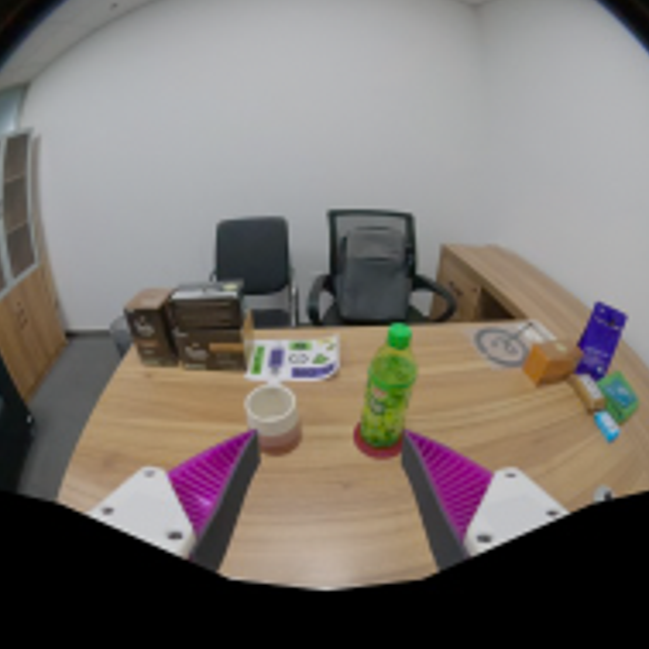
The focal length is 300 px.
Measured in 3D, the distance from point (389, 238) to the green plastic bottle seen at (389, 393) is 1023 millimeters.
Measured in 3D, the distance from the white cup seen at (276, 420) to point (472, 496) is 335 millimeters.
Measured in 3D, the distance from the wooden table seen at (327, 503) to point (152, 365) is 475 millimeters.
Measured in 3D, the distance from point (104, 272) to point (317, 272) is 1523 millimeters.
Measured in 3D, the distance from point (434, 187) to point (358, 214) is 641 millimeters.
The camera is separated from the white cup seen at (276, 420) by 390 millimeters.
